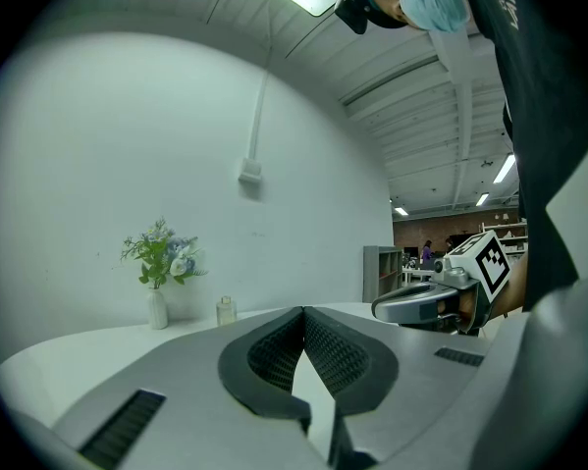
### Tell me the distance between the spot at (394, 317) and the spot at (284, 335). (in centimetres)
around 15.3 centimetres

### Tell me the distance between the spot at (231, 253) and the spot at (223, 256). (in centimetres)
around 3.4 centimetres

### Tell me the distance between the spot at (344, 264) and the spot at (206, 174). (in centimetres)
around 100.9 centimetres

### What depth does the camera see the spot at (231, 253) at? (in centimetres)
around 57.5 centimetres

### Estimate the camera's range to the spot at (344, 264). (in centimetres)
around 105.2 centimetres

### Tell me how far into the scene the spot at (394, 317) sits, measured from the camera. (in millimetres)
around 146 millimetres

